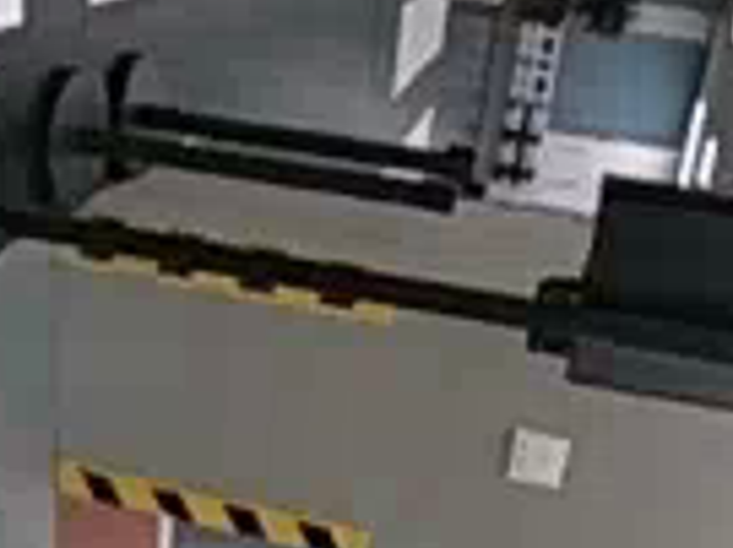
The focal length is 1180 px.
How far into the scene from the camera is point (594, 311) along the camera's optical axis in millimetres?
1731

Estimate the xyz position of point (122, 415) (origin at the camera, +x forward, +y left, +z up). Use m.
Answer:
(2.829, 0.590, -0.346)

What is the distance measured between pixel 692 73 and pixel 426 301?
34.460 feet

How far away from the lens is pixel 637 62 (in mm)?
11676

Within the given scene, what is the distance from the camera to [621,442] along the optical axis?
8.501 ft

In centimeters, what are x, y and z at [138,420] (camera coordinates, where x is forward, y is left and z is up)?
(282.3, 55.0, -35.8)

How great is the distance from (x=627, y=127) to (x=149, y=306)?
9.70 m

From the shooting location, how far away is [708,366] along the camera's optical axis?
1.78m

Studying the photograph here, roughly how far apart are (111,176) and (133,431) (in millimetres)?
646

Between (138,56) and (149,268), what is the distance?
2.018 ft

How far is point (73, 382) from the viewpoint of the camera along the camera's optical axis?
283.1 cm

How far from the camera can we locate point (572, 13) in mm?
11645

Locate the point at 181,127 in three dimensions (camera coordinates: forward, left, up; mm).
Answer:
(2925, 451, 353)

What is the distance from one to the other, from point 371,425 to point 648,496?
649 millimetres

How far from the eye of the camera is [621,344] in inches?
68.20

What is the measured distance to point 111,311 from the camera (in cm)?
275.6

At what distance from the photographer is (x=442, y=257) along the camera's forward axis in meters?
2.79
